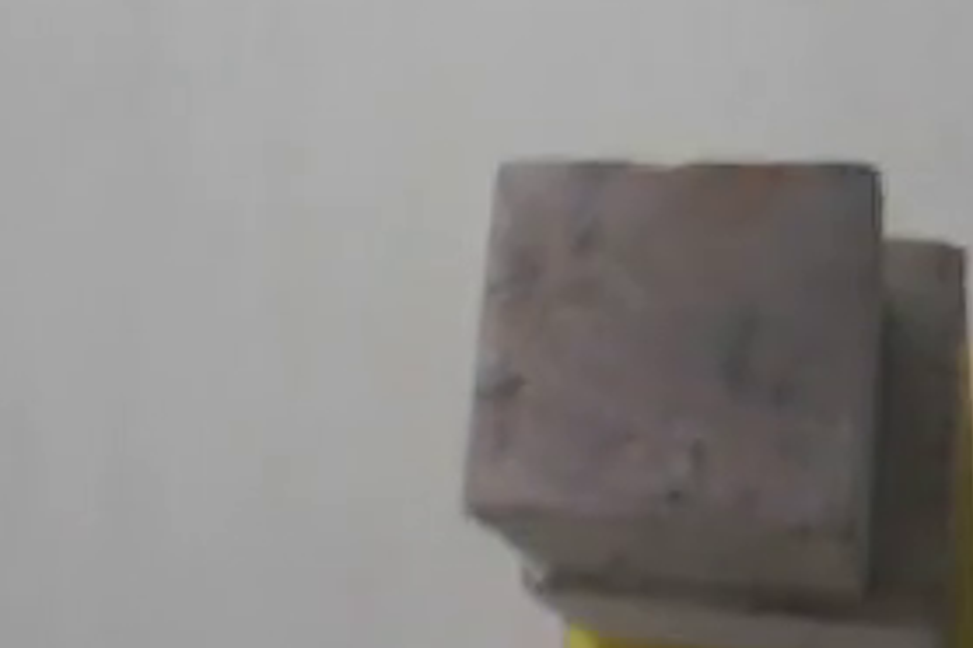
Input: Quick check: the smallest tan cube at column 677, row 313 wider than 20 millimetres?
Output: Yep
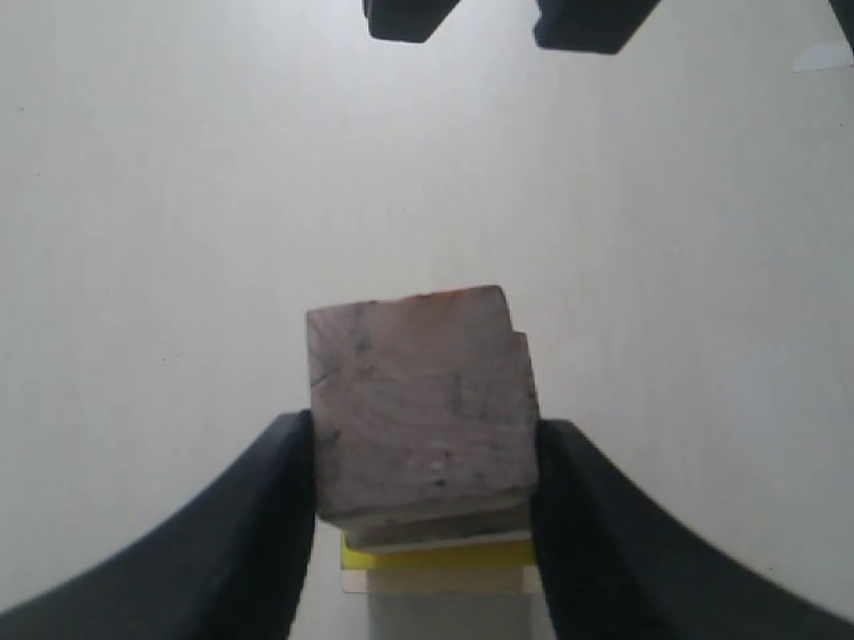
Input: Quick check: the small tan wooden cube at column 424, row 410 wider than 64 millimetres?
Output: Nope
